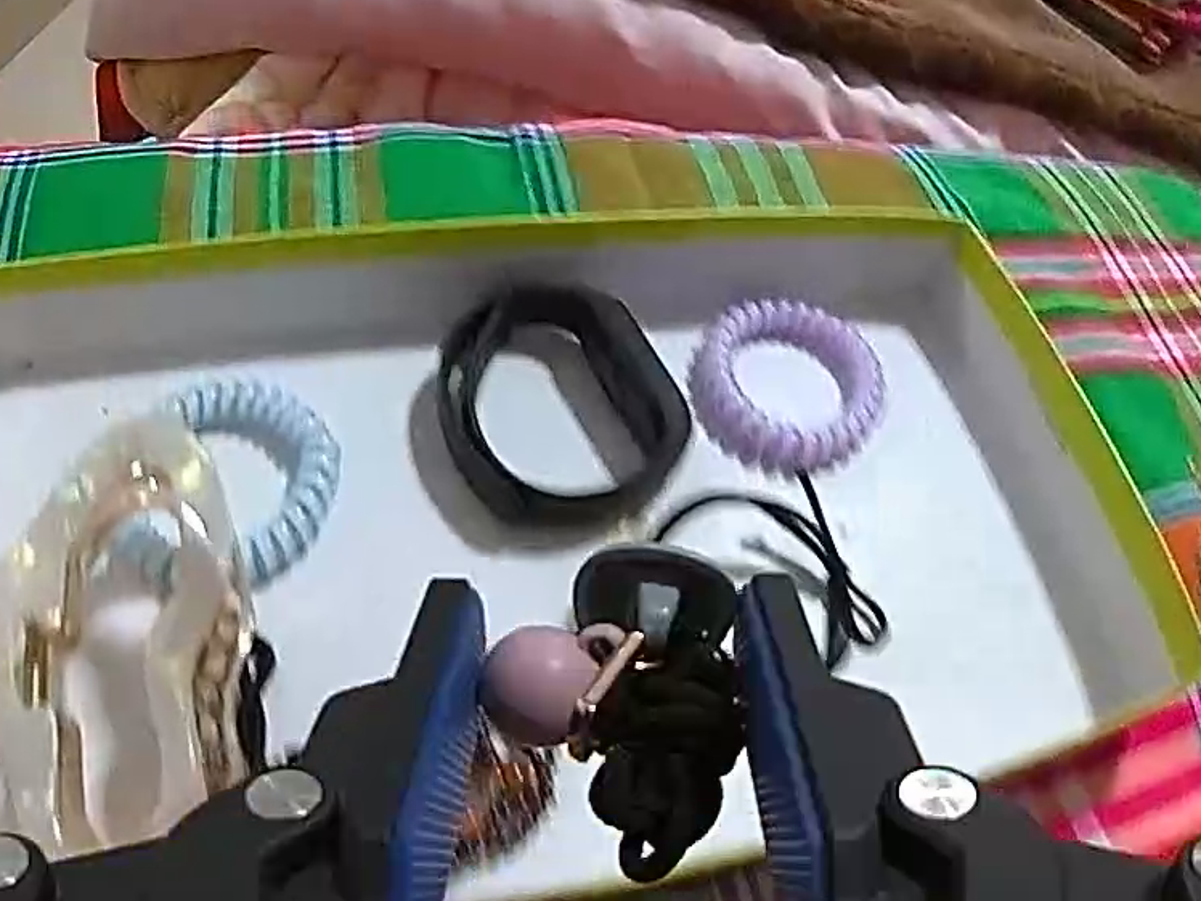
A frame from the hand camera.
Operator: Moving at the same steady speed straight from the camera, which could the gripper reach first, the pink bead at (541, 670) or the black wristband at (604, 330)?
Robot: The pink bead.
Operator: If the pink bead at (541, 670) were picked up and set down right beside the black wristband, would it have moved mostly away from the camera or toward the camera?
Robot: Away from the camera.
